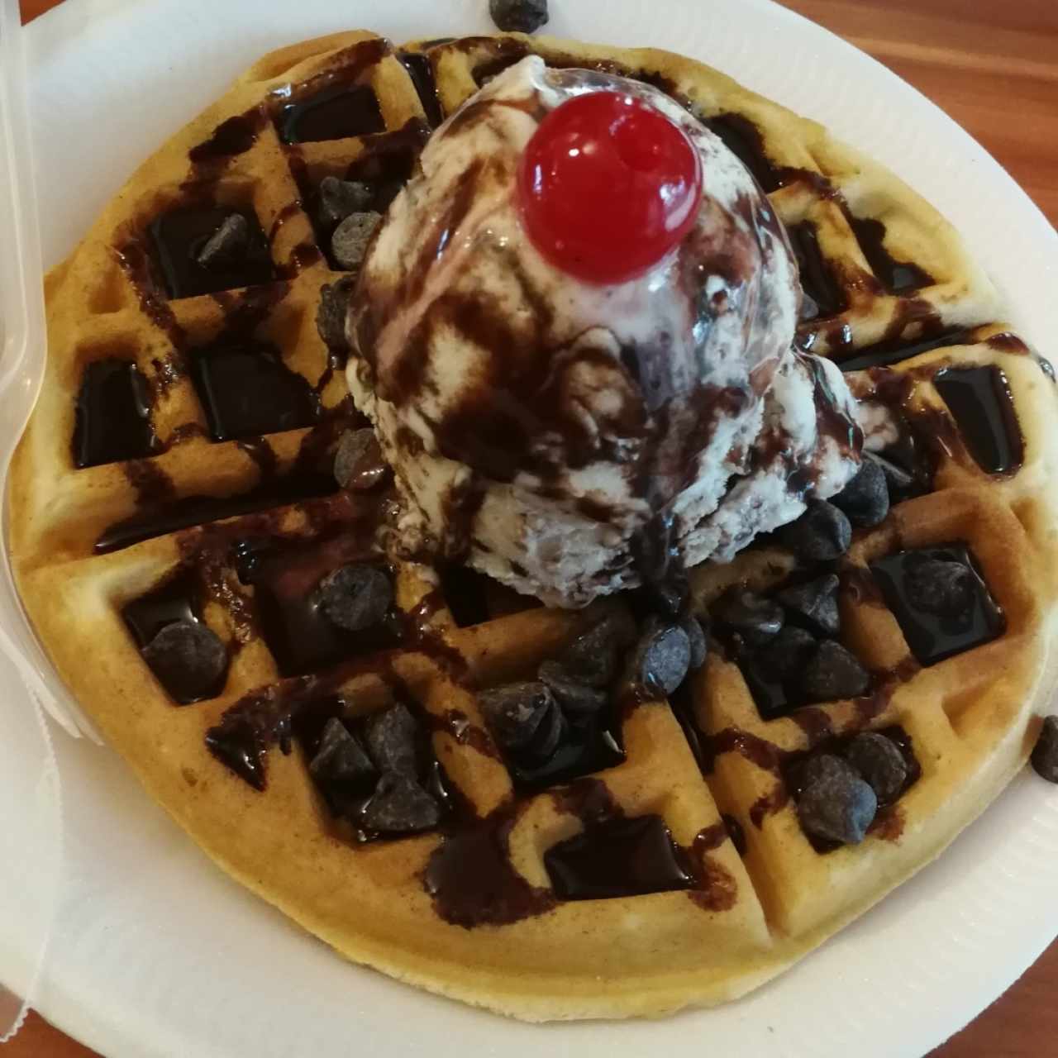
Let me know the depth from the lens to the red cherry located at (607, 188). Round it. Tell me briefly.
0.18 m, roughly.

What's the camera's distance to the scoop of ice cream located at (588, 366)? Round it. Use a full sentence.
The camera is 0.20 m from the scoop of ice cream located at (588, 366).

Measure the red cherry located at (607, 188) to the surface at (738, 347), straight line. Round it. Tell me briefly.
Somewhere around 0.03 m.

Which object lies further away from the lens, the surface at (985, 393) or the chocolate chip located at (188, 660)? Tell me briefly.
The surface at (985, 393) is deeper.

